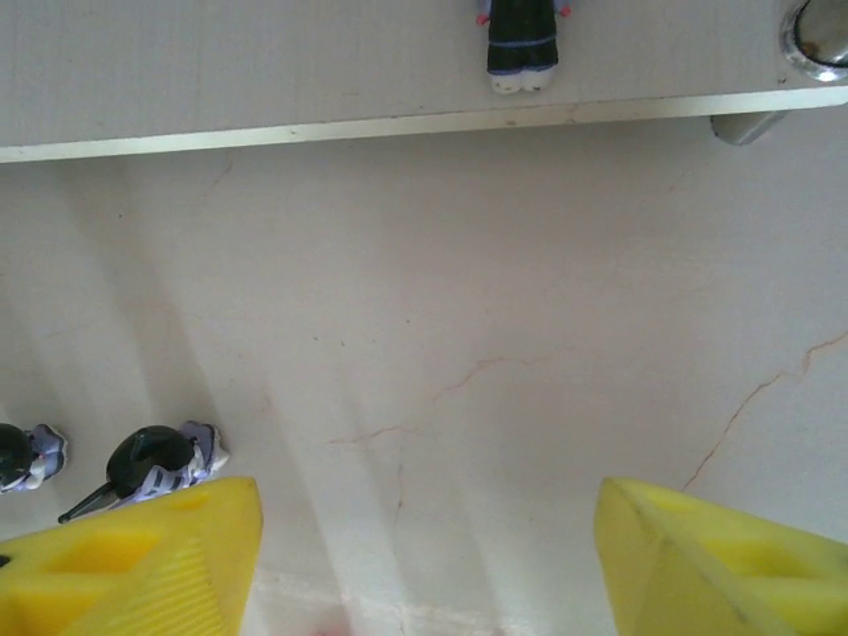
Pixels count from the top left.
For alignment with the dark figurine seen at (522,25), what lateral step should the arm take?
right: 29 mm
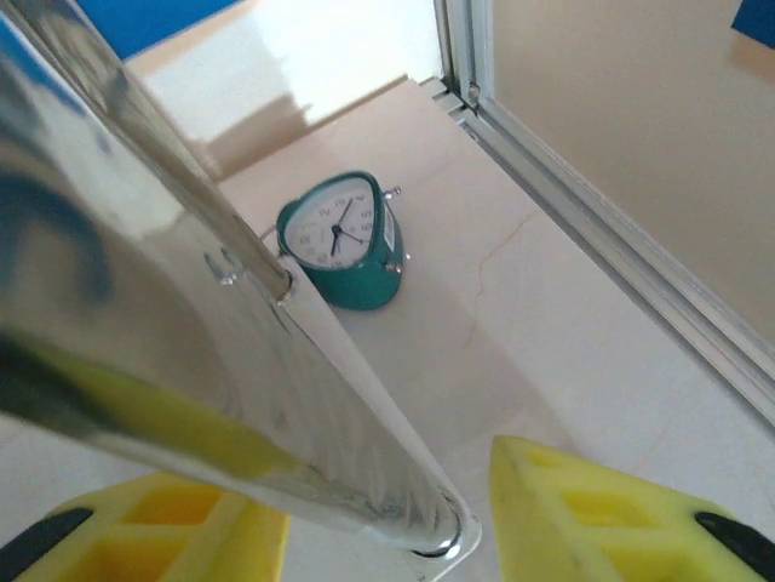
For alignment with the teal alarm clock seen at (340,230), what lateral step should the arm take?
left: 33 mm
